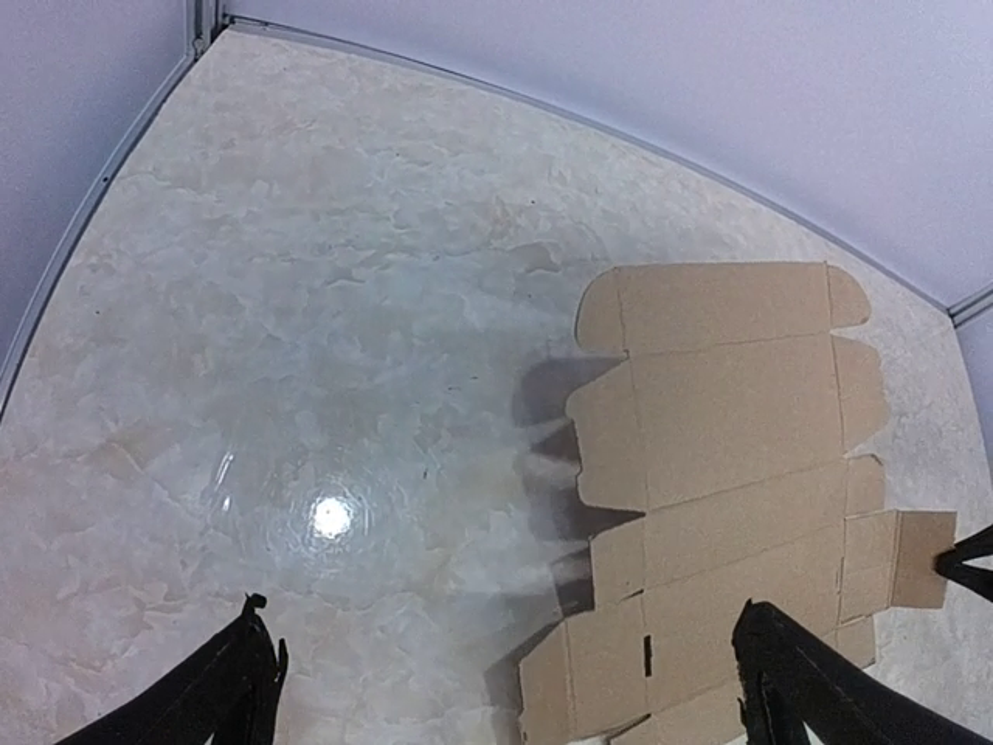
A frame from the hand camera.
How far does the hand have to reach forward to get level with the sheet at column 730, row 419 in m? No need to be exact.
Roughly 0.18 metres.

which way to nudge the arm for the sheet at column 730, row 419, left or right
Right.

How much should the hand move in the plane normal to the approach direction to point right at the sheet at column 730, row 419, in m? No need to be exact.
Right 0.13 metres and down 0.06 metres.

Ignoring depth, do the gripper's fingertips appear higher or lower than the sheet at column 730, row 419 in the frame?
Lower.

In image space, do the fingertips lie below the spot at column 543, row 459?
Yes.

